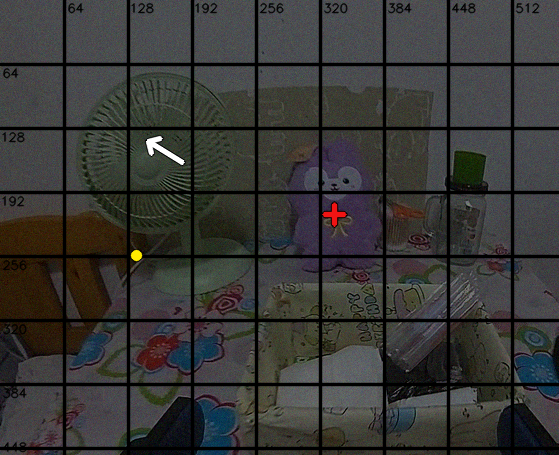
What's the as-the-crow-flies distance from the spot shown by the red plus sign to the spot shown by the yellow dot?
40.2 centimetres.
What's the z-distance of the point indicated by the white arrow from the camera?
40.0 centimetres.
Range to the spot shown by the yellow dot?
67.1 centimetres.
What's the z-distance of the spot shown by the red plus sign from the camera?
53.3 centimetres.
